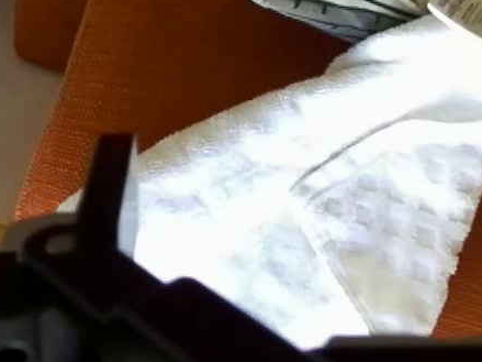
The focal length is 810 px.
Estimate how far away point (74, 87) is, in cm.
48.4
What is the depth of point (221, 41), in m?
0.50
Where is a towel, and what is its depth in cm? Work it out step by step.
Pixel: (310, 195)
Opposite edges: (321, 75), (438, 312)
Apparent size = √((438 − 321)² + (312 − 75)²) = 264 px
Actual size ≈ 13.5 cm
Distance = focal length × actual size / apparent size = 810 × 13.5 / 264 = 41.4 cm
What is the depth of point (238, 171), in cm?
41.1
